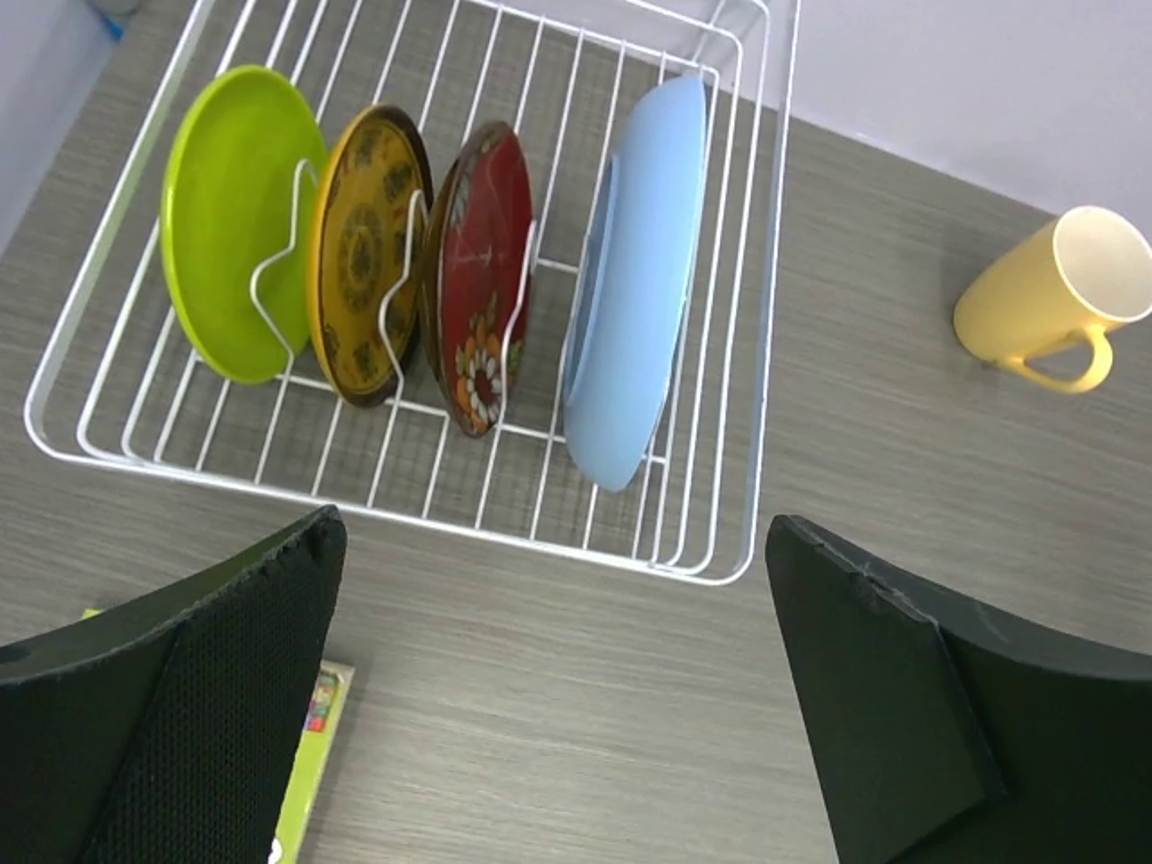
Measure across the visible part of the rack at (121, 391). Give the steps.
Real size ≈ 41.7 cm
Edges: (92, 241), (773, 294)
Size in the image = sqrt((773 - 92)^2 + (294 - 241)^2) = 683 px
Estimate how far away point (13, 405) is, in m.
0.371
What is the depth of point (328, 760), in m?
0.360
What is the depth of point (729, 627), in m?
0.426
